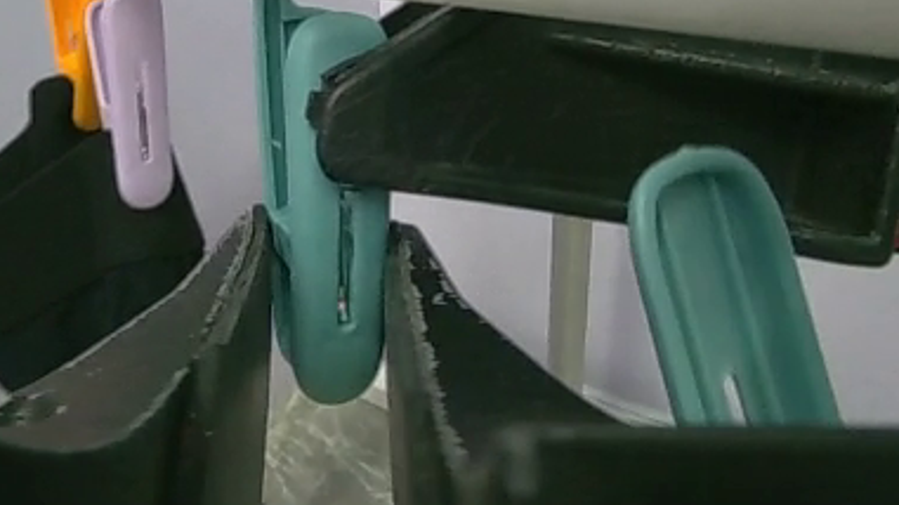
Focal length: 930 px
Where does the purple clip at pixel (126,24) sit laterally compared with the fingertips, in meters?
left by 0.060m

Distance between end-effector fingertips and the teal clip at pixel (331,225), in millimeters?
approximately 17mm

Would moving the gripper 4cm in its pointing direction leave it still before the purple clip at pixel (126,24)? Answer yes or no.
yes

